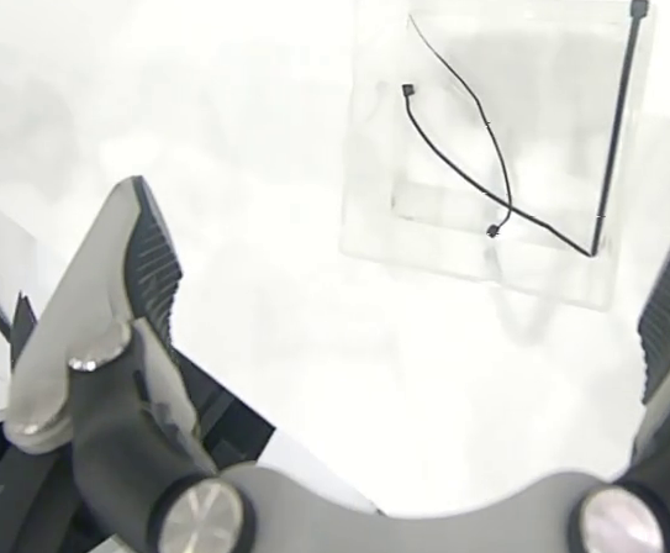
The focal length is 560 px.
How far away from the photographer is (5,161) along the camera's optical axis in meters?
0.327

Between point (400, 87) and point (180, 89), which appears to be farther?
point (180, 89)

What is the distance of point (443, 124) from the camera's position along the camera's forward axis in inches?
8.18

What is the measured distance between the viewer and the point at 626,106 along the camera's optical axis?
0.571 feet

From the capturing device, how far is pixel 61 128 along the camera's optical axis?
11.85 inches

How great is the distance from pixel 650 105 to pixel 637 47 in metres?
0.021

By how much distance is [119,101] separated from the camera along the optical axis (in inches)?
10.94

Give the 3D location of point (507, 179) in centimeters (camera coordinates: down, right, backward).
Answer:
(-3.8, 6.7, -20.4)

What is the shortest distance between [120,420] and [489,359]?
0.584ft

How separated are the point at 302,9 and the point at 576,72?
0.380 ft

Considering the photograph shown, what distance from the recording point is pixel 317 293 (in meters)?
0.263

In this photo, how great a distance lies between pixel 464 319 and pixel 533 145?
0.079 meters

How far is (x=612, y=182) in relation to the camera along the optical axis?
0.187m

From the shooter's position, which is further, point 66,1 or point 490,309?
point 66,1

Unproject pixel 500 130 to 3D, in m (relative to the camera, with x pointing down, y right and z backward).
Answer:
(-0.056, 0.064, -0.199)

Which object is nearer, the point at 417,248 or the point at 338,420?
the point at 417,248

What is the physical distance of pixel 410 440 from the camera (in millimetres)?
267
